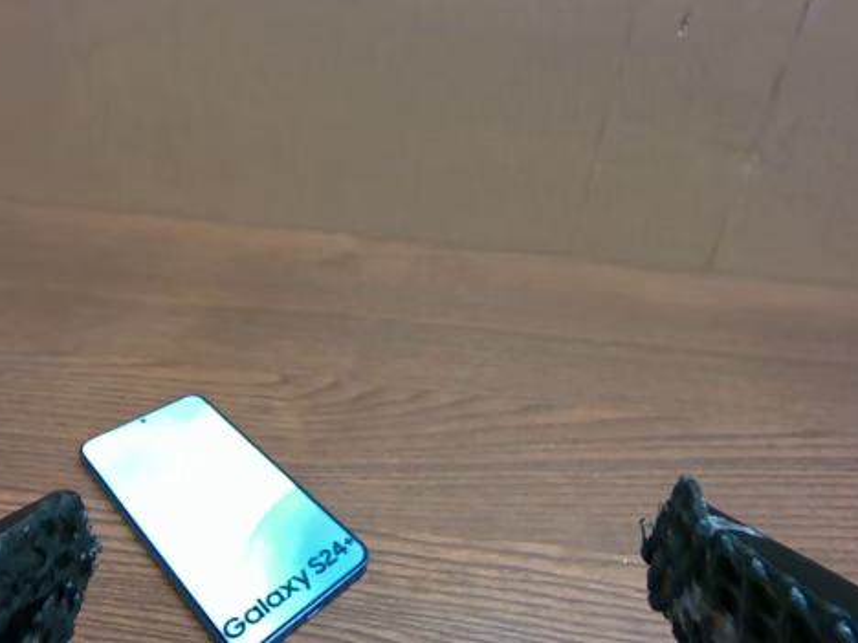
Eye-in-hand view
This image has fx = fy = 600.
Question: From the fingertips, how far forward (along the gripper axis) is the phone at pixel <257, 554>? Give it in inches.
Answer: 4.9 inches

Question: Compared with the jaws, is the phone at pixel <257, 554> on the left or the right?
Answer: left

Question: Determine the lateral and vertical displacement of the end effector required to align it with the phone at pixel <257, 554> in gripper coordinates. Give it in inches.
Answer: left by 2.2 inches, down by 5.7 inches

